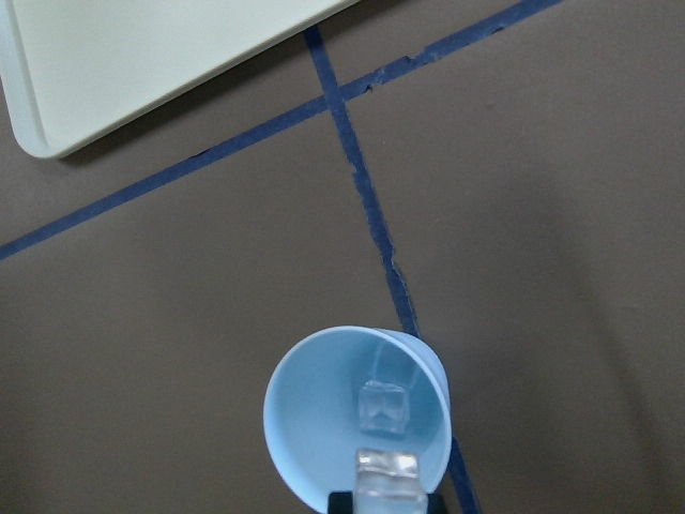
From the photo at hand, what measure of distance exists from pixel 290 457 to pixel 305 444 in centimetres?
1.2

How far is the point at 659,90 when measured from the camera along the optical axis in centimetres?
24.1

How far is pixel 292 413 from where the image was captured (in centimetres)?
22.1

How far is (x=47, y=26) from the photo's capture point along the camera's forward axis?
362mm

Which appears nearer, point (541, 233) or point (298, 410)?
point (298, 410)

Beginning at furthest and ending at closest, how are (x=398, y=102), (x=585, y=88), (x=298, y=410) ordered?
(x=398, y=102)
(x=585, y=88)
(x=298, y=410)

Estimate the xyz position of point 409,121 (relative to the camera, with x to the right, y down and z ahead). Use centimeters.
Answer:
(3.7, -7.5, 27.8)

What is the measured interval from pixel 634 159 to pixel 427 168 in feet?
0.33

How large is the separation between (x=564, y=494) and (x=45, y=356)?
34.1cm

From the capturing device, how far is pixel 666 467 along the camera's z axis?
233 millimetres

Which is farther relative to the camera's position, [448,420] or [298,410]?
[298,410]

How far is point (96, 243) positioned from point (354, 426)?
21.7 cm

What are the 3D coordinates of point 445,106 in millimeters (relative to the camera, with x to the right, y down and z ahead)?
(56, -82, 272)

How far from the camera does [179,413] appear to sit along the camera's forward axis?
0.32m

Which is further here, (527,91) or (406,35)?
(406,35)

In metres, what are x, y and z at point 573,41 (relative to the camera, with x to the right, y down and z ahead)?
(0.118, -0.110, 0.254)

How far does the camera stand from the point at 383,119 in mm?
282

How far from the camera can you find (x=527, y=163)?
0.847 ft

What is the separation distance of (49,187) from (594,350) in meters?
0.37

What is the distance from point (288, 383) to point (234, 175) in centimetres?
15.0

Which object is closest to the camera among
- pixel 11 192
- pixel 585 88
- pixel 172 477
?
pixel 585 88

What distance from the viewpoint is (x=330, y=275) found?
0.945 feet

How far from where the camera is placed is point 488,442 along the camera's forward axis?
25.7 centimetres
